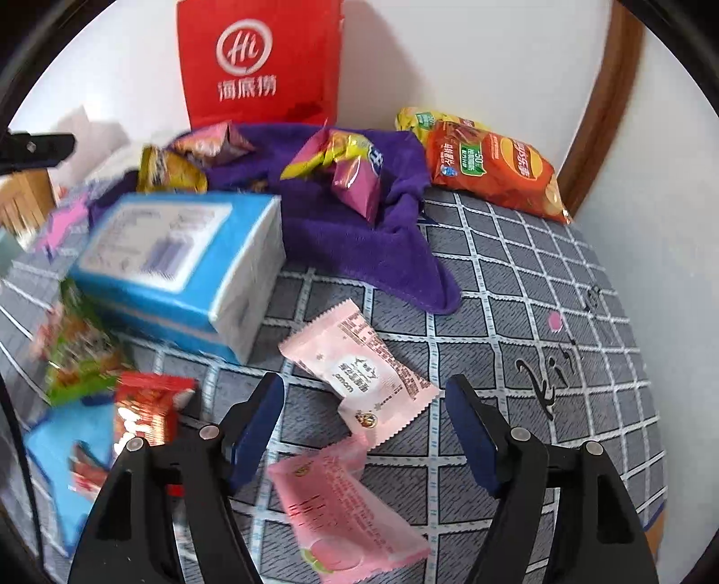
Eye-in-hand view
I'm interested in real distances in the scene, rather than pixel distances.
The spot at x=306, y=366 lies at a distance from the spot at x=358, y=284 of about 7.5 centimetres.
The spot at x=271, y=359 lies at a distance from the spot at x=375, y=460 of about 8.1 centimetres.
The spot at x=397, y=254 lies at a distance from the spot at x=180, y=293 of about 12.8 centimetres.
The spot at x=306, y=366 sits 13.8 centimetres from the camera.
Between the spot at x=271, y=359 and the spot at x=234, y=435, the more distant from the lens is the spot at x=271, y=359.
